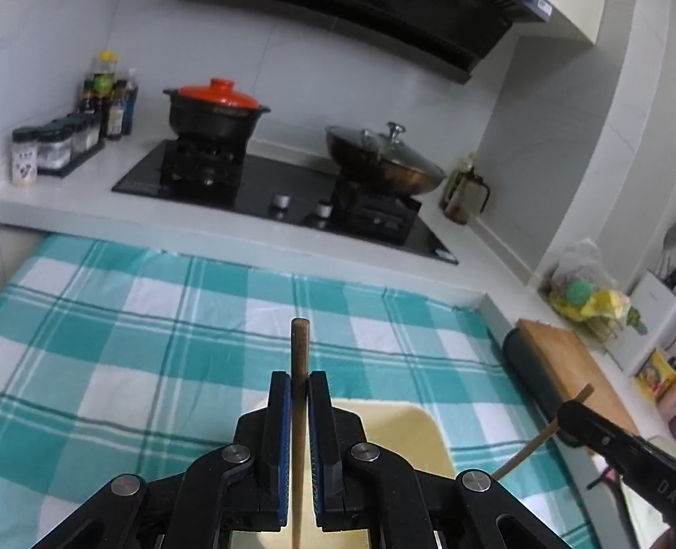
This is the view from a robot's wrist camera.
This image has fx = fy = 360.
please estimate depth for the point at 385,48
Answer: 87.6 cm
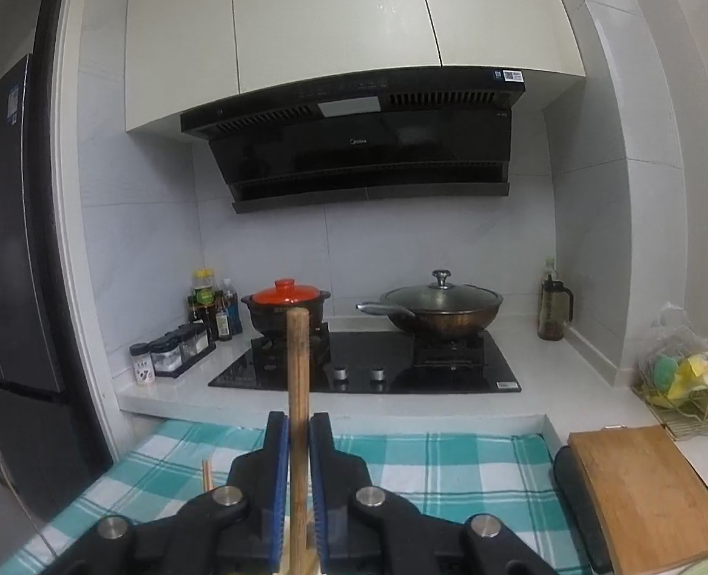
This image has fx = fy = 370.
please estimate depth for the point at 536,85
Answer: 80.7 cm
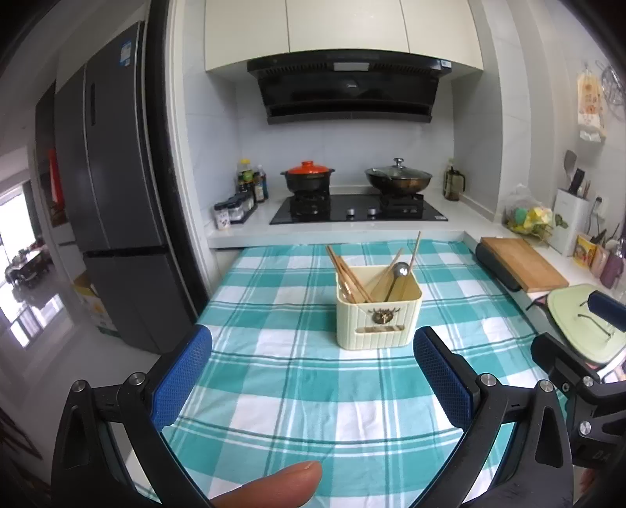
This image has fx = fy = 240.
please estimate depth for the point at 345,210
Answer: 104.5 cm
